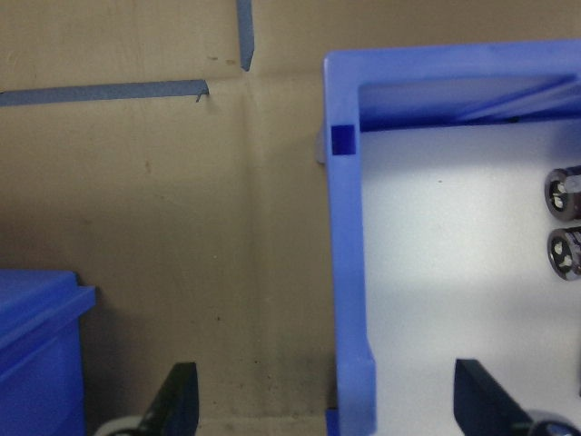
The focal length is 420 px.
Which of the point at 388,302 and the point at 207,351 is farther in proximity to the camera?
the point at 207,351

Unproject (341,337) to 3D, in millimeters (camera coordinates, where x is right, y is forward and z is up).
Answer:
(18, 155, -44)

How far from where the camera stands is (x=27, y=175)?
28.7 cm

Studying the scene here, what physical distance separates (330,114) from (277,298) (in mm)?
176

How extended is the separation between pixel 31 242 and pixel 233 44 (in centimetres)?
19.6

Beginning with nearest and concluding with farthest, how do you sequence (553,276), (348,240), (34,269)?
(348,240), (553,276), (34,269)

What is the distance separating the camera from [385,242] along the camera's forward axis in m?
0.261

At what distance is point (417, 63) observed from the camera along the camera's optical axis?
143mm

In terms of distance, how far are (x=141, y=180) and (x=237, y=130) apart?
0.074m

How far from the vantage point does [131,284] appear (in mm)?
295

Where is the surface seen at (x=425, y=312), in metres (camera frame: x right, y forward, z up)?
(0.083, 0.267, -0.060)

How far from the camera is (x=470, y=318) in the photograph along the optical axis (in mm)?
267

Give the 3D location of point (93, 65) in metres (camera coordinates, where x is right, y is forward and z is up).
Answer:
(-0.133, 0.277, 0.100)

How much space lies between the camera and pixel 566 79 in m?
0.150

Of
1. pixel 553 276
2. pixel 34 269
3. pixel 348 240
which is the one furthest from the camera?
pixel 34 269

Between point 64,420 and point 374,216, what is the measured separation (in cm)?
24.4

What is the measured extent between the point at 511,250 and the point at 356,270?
0.156 m

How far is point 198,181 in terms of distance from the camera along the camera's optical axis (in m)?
0.284

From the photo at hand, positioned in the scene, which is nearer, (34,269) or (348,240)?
(348,240)

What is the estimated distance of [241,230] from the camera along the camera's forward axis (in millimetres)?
288

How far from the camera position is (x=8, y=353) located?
210mm

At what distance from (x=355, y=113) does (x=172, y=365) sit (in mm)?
238

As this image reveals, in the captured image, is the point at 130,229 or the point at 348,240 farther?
the point at 130,229
